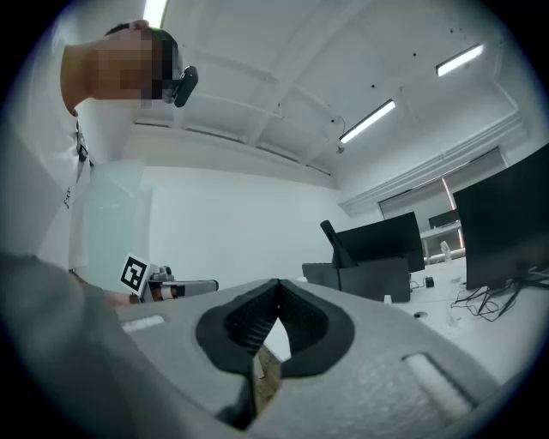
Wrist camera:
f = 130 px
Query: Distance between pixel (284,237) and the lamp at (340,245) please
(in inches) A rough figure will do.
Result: 64 inches or so.
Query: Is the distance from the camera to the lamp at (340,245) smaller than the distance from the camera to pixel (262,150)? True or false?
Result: true
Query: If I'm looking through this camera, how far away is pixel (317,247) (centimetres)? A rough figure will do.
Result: About 248 centimetres from the camera.
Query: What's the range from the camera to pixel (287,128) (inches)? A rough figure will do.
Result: Roughly 99 inches.
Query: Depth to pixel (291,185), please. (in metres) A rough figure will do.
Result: The depth is 2.67 metres.
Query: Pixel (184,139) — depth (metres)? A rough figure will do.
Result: Pixel (184,139) sits about 1.94 metres away.
